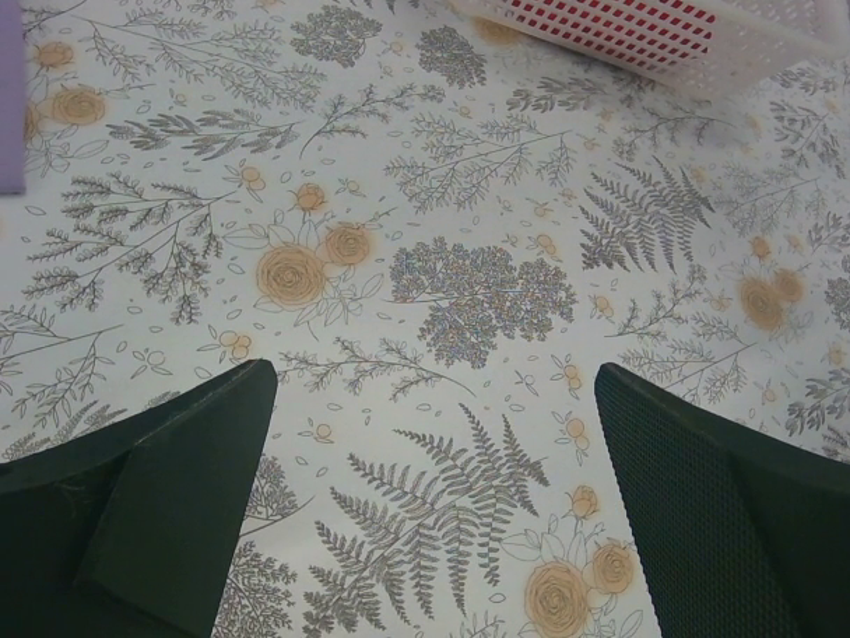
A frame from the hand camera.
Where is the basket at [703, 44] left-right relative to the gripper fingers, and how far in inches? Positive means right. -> 8.5
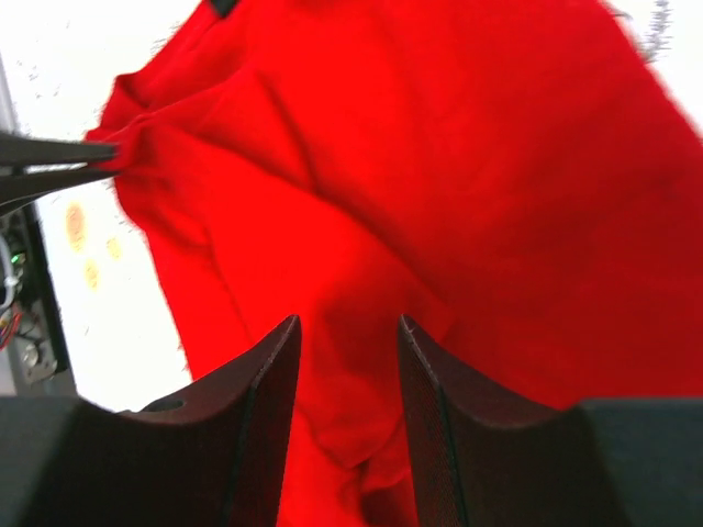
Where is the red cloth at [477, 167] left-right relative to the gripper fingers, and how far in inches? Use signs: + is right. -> 1.7
